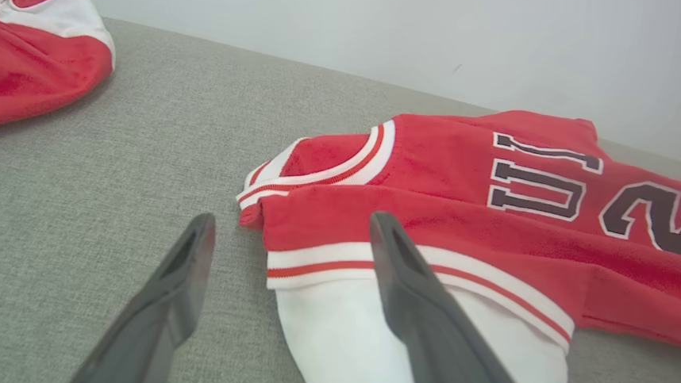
In three-dimensional space, how far apart are the surface at column 115, row 220 and the surface at column 155, row 308?
a) 0.222 metres
b) 0.126 metres
b)
Checking: how far is the surface at column 11, row 181 from my camera right now?
a) 0.338 metres
b) 0.672 metres
c) 1.337 metres
d) 0.170 metres
d)
What distance is the surface at column 77, row 153 from the camera at?
a) 0.070 metres
b) 0.118 metres
c) 0.197 metres
d) 0.042 metres
c)
Need the farther of the surface at column 503, row 16 and the surface at column 115, row 220 from the camera.
a) the surface at column 503, row 16
b) the surface at column 115, row 220
a)
Hey, which is nearer the camera, the surface at column 155, row 308 or the surface at column 324, row 101?
a) the surface at column 324, row 101
b) the surface at column 155, row 308
b)
